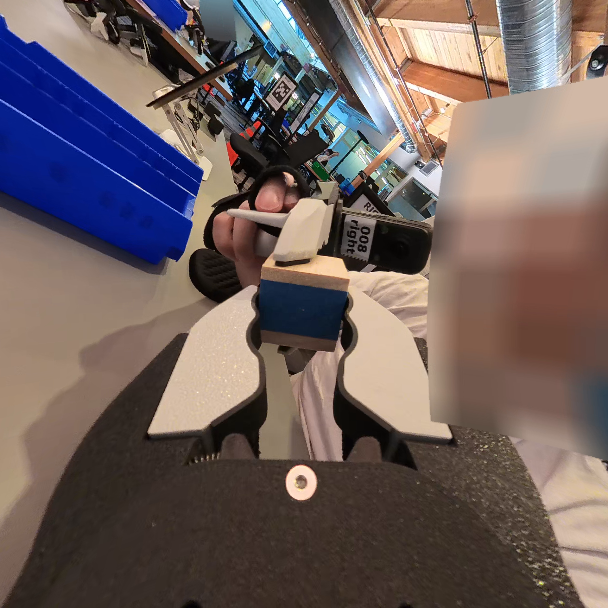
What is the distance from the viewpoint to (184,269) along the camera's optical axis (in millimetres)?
428

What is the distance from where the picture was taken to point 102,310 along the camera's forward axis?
28.4cm

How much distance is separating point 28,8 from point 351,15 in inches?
221.95

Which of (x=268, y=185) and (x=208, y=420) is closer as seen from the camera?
(x=208, y=420)

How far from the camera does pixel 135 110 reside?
2.532 feet

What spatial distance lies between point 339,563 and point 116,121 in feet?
1.927

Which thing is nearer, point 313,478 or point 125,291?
point 313,478

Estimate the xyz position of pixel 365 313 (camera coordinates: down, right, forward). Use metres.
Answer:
(0.004, 0.025, 0.106)

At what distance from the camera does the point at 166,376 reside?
0.075 metres

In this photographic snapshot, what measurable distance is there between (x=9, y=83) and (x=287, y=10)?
7.025 m

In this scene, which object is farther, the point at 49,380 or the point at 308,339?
the point at 49,380

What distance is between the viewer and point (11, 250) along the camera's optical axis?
0.256 m

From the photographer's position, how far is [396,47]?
15.690 ft

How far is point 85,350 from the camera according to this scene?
0.247 meters

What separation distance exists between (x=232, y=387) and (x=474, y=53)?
5.629 m

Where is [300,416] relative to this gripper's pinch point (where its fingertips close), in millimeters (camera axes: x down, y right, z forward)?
(191, -5, 271)

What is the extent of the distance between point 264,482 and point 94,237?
415 mm

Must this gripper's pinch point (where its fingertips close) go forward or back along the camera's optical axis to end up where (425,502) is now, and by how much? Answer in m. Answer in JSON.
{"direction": "back", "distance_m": 0.097}

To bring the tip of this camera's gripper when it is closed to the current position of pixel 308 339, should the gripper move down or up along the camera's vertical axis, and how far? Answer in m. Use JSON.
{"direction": "down", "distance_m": 0.025}

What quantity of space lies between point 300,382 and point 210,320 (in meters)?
0.409

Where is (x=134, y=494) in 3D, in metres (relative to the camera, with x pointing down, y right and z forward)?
(0.038, -0.034, 0.051)

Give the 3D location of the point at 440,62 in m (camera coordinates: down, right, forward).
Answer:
(-4.126, 2.326, 4.353)

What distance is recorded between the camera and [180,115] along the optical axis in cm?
85.2

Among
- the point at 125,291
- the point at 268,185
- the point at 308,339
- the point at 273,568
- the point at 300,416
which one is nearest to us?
the point at 273,568

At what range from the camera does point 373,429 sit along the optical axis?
0.219 feet

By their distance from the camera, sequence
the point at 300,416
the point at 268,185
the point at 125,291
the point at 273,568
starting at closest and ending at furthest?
the point at 273,568 → the point at 268,185 → the point at 125,291 → the point at 300,416

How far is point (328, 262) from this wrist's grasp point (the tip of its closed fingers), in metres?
0.026
